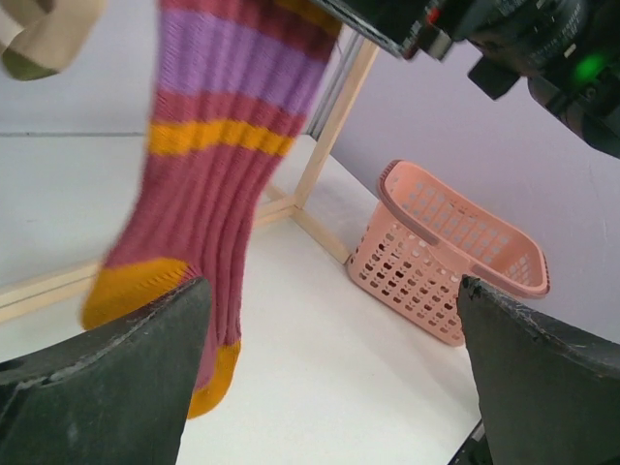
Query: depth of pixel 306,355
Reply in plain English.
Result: The camera sees pixel 306,355 at a depth of 21.3 in.
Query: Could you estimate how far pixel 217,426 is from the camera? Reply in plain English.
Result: In this image, the depth of pixel 217,426 is roughly 16.9 in.
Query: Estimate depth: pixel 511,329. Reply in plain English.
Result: Pixel 511,329 appears at a camera distance of 3.9 in.
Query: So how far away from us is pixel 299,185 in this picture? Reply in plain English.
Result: The camera is separated from pixel 299,185 by 29.3 in.
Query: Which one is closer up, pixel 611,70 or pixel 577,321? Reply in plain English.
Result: Pixel 611,70 and pixel 577,321 differ in depth, and the closer of them is pixel 611,70.
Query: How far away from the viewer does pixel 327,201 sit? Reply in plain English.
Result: From the lens, pixel 327,201 is about 33.5 in away.
